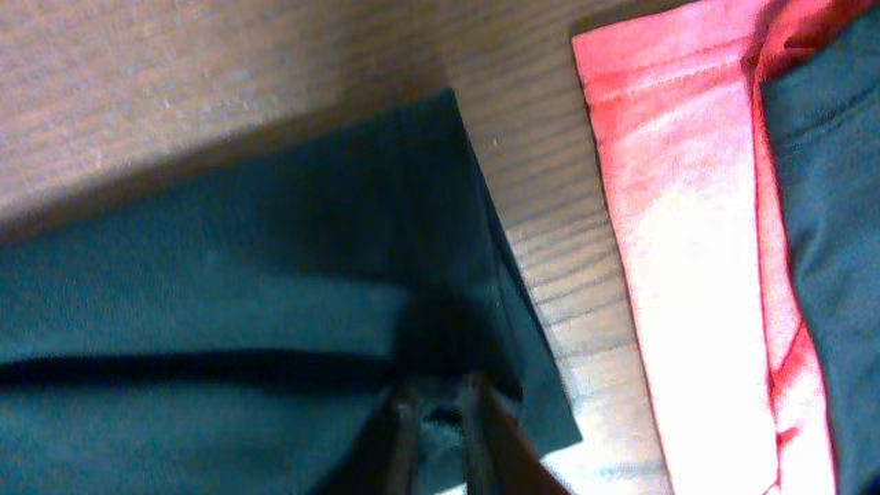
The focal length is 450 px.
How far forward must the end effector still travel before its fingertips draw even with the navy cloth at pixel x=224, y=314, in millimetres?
41 mm.
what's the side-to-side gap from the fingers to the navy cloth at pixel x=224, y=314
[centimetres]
Left: 6.4 cm.
